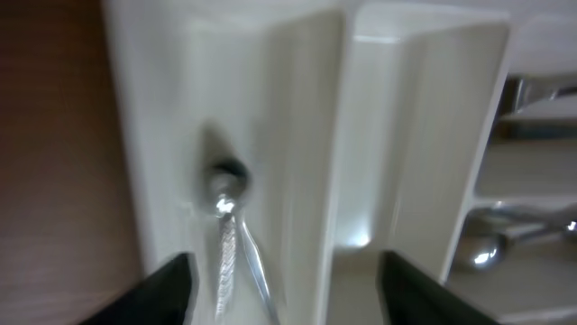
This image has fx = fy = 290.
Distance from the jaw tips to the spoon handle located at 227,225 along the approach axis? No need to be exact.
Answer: 4 in
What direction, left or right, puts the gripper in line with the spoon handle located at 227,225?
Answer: left
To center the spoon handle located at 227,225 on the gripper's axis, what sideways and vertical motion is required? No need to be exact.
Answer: left 2 in and down 2 in
